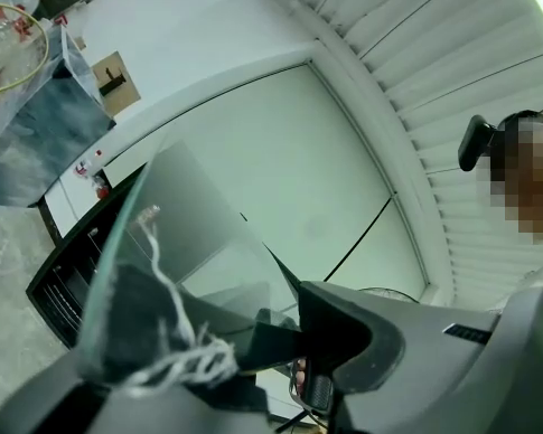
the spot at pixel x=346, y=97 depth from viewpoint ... 133.8 centimeters.
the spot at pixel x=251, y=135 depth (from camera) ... 116.2 centimeters.
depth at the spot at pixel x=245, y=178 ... 115.8 centimeters.
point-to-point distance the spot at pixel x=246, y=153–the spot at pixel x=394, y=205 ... 169.6 centimeters.
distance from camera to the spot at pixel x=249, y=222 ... 116.5 centimeters.
